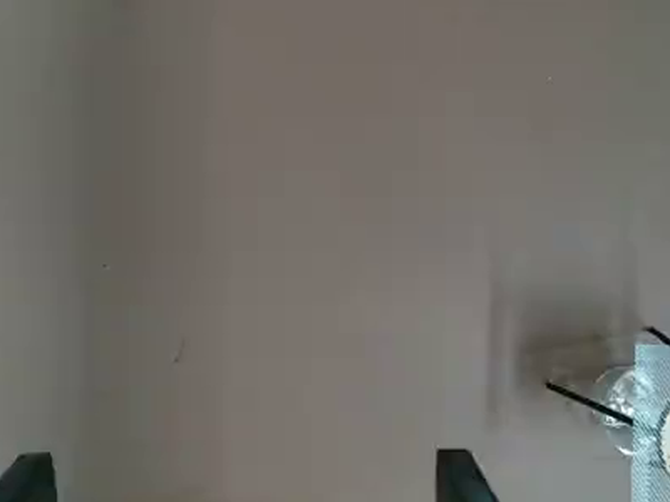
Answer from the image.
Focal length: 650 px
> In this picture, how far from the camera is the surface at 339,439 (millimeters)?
Close to 575 millimeters.
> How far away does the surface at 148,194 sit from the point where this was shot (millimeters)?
Depth: 554 millimeters.
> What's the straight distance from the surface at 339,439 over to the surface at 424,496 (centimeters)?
Roughly 9.1 centimeters in a straight line.
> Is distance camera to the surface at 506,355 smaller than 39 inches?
yes
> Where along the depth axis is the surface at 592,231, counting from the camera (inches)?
23.2 inches, roughly.
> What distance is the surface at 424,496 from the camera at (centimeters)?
Estimated at 58.3 centimeters.
